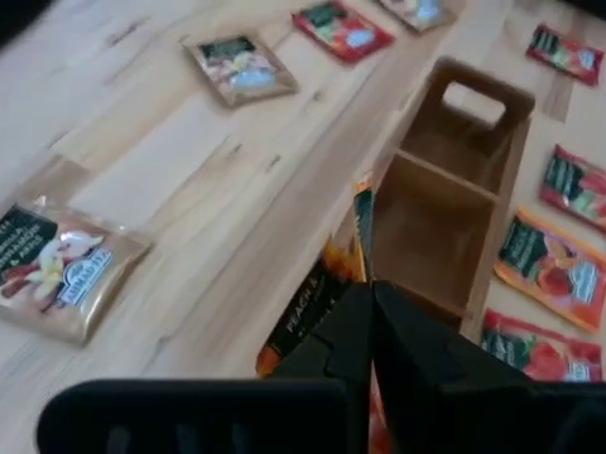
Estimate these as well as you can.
<question>How distant is the surface at (383, 102) from the surface at (264, 87)? A rough figure will do. Reply in plain English.</question>
<answer>Approximately 94 millimeters.</answer>
<question>closer one? the surface at (328, 226) / the surface at (264, 87)
Reply in plain English.</question>
<answer>The surface at (328, 226) is nearer the lens.</answer>
<question>At what distance from the camera does the surface at (383, 102) appear? A rough figure will do. Reply in plain English.</question>
<answer>Its depth is about 324 millimeters.</answer>
<question>I'd like the distance from the camera to the surface at (604, 116). A rough figure will do. Reply in plain English.</question>
<answer>It's about 352 millimeters away.</answer>
<question>I want to know how far the surface at (596, 315) is from the camera. A rough figure will do. Reply in plain English.</question>
<answer>The camera is 243 millimeters from the surface at (596, 315).</answer>
